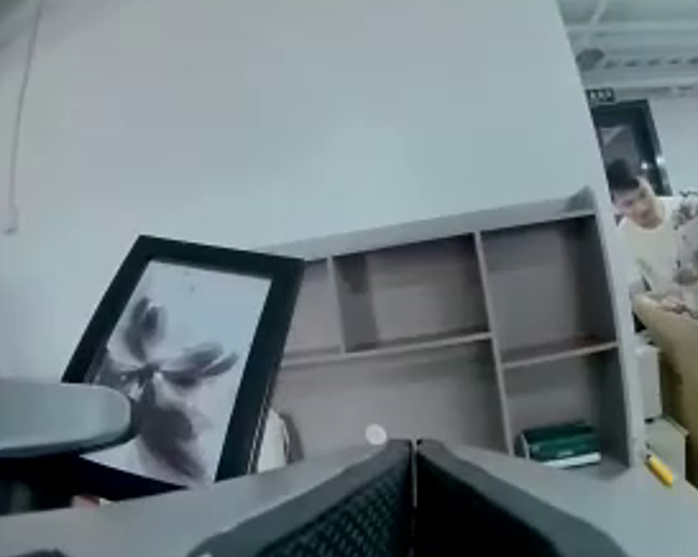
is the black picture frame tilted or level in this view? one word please tilted
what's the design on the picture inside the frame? it shows a dark, greyish flower-like shape with petals on a pale background.
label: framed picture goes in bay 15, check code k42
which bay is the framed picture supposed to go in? bay 15
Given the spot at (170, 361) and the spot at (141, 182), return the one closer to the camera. spot at (170, 361)
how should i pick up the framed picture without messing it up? grip it firmly by the black frame edge and avoid pressing on the picture itself.
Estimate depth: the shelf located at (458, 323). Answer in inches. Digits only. 34.0
